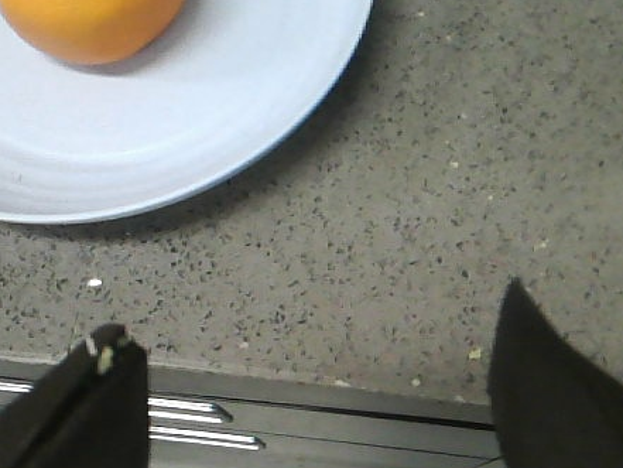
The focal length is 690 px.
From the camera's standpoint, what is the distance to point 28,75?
291 millimetres

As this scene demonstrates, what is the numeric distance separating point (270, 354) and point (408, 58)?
134 millimetres

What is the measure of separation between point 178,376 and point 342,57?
0.13 meters

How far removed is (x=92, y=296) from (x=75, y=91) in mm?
89

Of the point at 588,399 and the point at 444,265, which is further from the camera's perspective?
the point at 444,265

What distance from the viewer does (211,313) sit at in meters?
0.25

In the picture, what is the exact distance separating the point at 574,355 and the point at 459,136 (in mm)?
183

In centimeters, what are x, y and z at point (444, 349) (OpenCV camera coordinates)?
(4.5, 3.9, 24.3)

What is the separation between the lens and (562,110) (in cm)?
27.4

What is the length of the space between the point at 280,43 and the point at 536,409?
0.721ft

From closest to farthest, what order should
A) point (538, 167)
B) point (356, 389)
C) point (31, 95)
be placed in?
point (356, 389), point (538, 167), point (31, 95)

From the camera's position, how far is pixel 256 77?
28.3 cm

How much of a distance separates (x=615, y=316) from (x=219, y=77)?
0.17m

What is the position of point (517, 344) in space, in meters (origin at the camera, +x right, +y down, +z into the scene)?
(0.030, 0.016, 0.103)

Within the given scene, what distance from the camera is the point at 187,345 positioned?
249mm

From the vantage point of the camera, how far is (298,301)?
0.25 meters

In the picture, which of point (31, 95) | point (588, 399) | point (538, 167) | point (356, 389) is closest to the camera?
point (588, 399)

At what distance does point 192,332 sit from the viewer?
250 mm

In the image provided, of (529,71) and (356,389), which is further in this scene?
(529,71)

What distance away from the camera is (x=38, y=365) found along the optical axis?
25.3 centimetres

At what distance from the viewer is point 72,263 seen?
0.26m

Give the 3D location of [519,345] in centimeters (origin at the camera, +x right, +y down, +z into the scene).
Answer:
(3.0, 1.6, 10.3)

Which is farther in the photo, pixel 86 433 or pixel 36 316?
pixel 36 316
